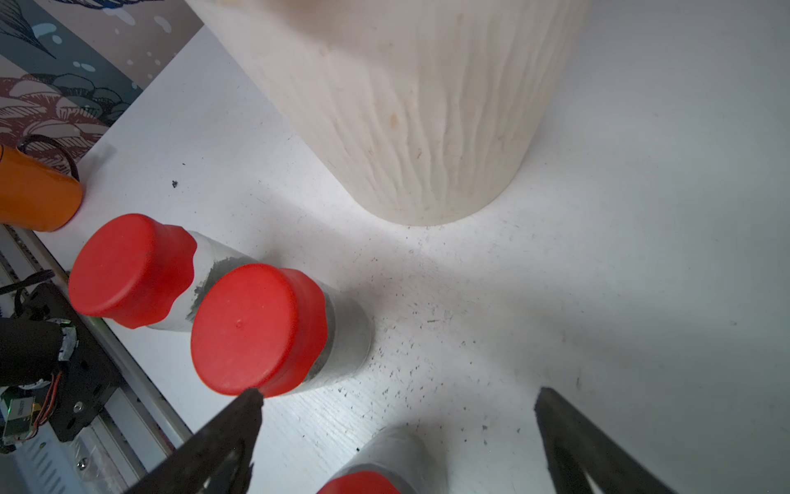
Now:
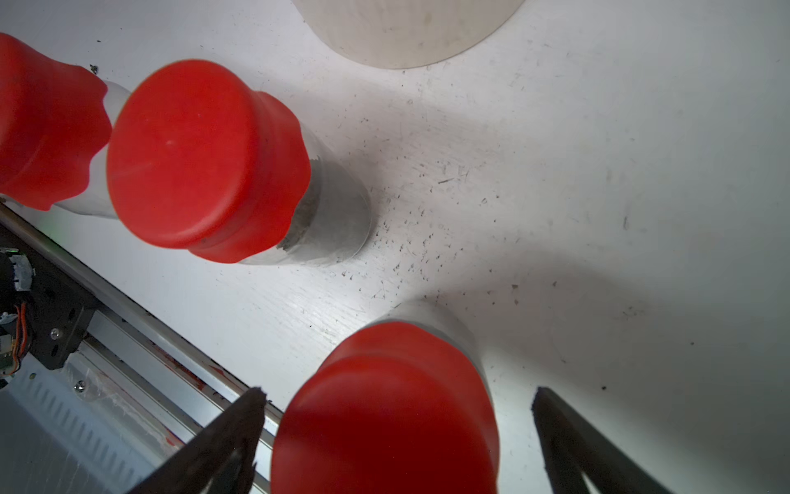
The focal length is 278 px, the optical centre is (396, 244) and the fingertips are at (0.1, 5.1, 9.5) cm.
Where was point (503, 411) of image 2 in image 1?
out of view
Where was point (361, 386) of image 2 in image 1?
out of view
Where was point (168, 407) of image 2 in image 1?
out of view
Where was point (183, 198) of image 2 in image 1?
[241, 362]
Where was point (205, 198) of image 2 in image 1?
[256, 364]
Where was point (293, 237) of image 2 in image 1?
[306, 380]
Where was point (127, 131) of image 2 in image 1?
[212, 304]
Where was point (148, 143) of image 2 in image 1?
[225, 317]
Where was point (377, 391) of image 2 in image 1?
out of view
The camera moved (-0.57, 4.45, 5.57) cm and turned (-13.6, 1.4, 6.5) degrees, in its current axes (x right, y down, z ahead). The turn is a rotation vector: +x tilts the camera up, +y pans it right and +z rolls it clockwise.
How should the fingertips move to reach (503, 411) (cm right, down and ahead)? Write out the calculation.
Match in image 1: out of view, so can't triangulate
Depth ≈ 18.8 cm
Right of the camera ≈ 7.2 cm
Down from the camera ≈ 10.6 cm
Offset = (right, down, depth) − fingertips = (7.2, 10.6, 18.8) − (0.1, 5.1, 9.5) = (7.1, 5.5, 9.3) cm
Between the fingers? no
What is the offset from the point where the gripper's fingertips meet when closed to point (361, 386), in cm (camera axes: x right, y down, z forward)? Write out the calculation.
Match in image 1: out of view, so can't triangulate
Depth ≈ 7.7 cm
Right of the camera ≈ -1.0 cm
Down from the camera ≈ 3.7 cm
Offset = (right, down, depth) − fingertips = (-1.0, 3.7, 7.7) − (0.1, 5.1, 9.5) = (-1.1, -1.4, -1.8) cm
Between the fingers? no
